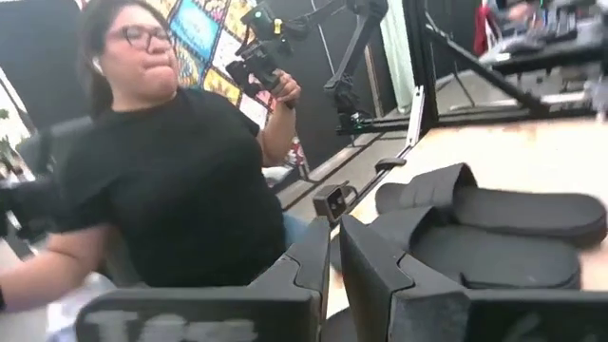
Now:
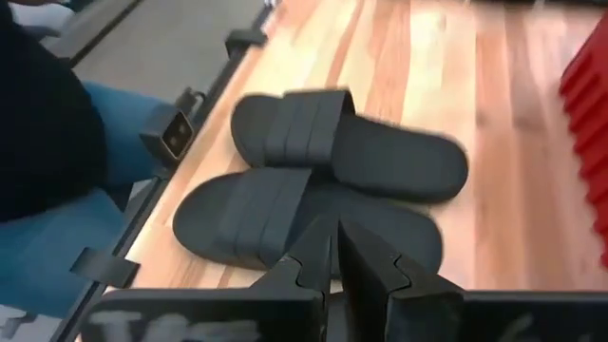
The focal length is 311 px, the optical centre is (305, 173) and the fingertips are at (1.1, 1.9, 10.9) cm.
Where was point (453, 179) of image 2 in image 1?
[588, 219]
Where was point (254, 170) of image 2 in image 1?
[382, 214]
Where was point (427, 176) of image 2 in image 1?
[558, 218]
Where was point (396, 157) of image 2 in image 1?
[522, 208]
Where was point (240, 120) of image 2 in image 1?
[381, 194]
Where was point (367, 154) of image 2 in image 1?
[490, 208]
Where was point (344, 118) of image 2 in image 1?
[465, 186]
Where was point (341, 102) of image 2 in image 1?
[459, 169]
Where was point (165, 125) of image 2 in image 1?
[329, 193]
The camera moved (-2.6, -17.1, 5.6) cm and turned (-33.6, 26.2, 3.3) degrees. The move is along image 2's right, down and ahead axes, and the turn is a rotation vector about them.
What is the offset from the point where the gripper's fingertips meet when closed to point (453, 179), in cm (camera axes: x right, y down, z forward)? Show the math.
Match in image 1: (588, 219)
Lens distortion: small
Without the rotation = (588, 219) rotated by (33.6, -26.2, -3.3) degrees = (404, 25)
Shift in y = 25 - 179 = -154 px
Pixels from centre = 25 - 173 = -148 px
Depth = (focal length * move down - pixels from centre * move ahead) / shift = (311 * (-17.1) - (-148) * 5.6) / (-154) = (-5318.1 - (-828.8)) / (-154) = -4489.3 / (-154) = 29.2 cm
Right of the camera: about 14.1 cm
Down from the camera: about 0.5 cm
Offset = (right, down, depth) - fingertips = (14.1, 0.5, 29.2) - (1.1, 1.9, 10.9) = (13.0, -1.4, 18.3) cm
If I closed now, would that point be between the fingertips? no
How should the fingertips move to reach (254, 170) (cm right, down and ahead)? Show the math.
Match in image 1: (382, 214)
Lens distortion: small
Without the rotation = (382, 214) rotated by (33.6, -26.2, -3.3) degrees = (230, 17)
Shift in y = 17 - 170 = -153 px
Pixels from centre = 17 - 173 = -156 px
Depth = (focal length * move down - pixels from centre * move ahead) / shift = (311 * (-17.1) - (-156) * 5.6) / (-153) = (-5318.1 - (-873.6)) / (-153) = -4444.5 / (-153) = 29.0 cm
Right of the camera = (x - centre x) * depth / focal length = (254 - 305) * 29.0 / 311 = -4.8 cm
Down from the camera = (y - centre y) * depth / focal length = (170 - 173) * 29.0 / 311 = -0.3 cm
Offset = (right, down, depth) - fingertips = (-4.8, -0.3, 29.0) - (1.1, 1.9, 10.9) = (-5.9, -2.2, 18.1) cm
If I closed now, would that point be between the fingertips? no
